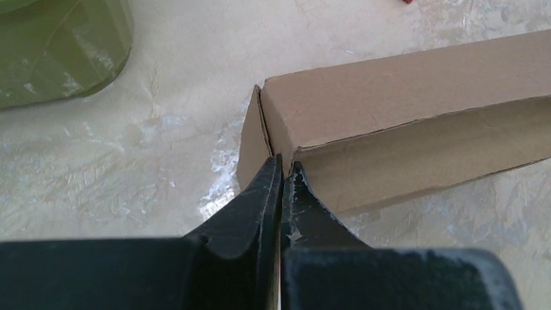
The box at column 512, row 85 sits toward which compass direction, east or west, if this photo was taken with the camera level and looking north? East
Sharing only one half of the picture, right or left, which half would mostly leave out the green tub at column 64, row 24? Right
